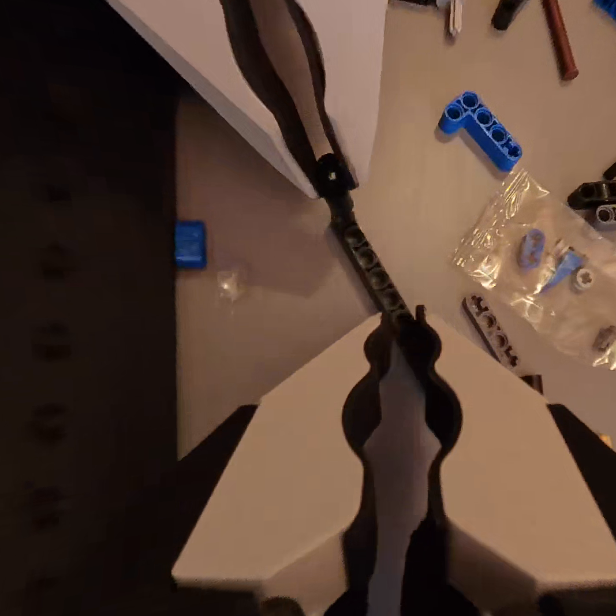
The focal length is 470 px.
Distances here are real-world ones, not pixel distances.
The straight-line distance between the point at [510, 539] and the point at [220, 456] is 2.0 inches.
The straight-line distance between the point at [537, 492] and the point at [600, 167] is 6.2 inches.
The straight-line distance between the point at [611, 164] and the point at [147, 291] is 6.9 inches.
The point at [147, 291] sits 5.9 inches from the camera.
